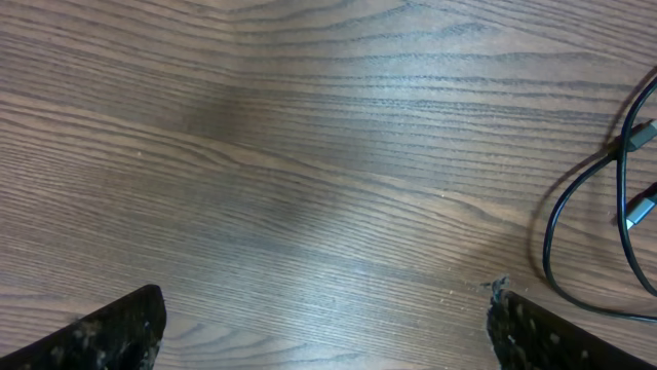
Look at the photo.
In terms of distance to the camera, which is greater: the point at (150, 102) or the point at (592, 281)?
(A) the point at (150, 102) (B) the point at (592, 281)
(B) the point at (592, 281)
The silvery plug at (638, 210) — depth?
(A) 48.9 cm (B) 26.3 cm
(B) 26.3 cm
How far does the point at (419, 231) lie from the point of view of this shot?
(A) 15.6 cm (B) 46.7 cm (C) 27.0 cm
(C) 27.0 cm
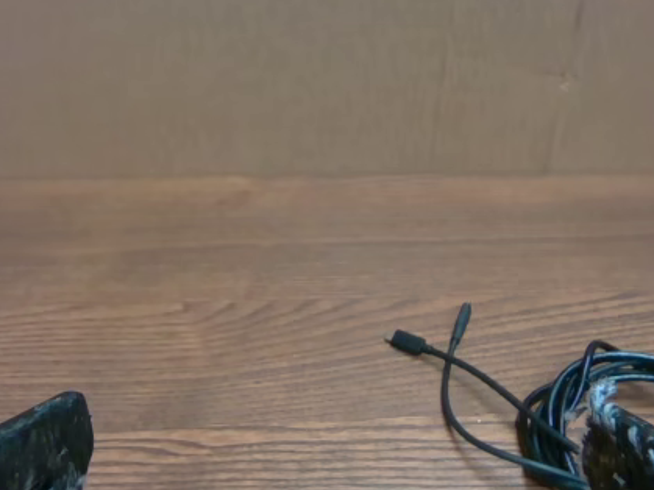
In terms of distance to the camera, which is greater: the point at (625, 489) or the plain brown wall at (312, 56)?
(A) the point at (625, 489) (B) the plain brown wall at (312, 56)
(B) the plain brown wall at (312, 56)
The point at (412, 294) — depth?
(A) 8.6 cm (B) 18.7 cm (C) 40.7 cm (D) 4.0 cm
(C) 40.7 cm
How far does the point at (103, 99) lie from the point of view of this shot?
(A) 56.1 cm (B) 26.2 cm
(A) 56.1 cm
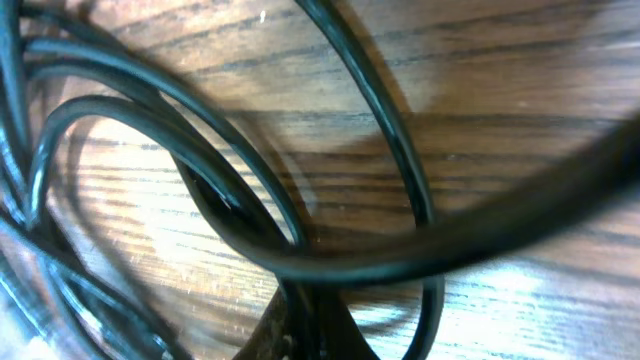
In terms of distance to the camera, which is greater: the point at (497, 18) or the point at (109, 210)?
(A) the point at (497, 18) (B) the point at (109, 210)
(B) the point at (109, 210)
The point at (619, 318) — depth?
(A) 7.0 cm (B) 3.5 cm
(A) 7.0 cm
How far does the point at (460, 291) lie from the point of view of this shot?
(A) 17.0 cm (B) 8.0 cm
(B) 8.0 cm
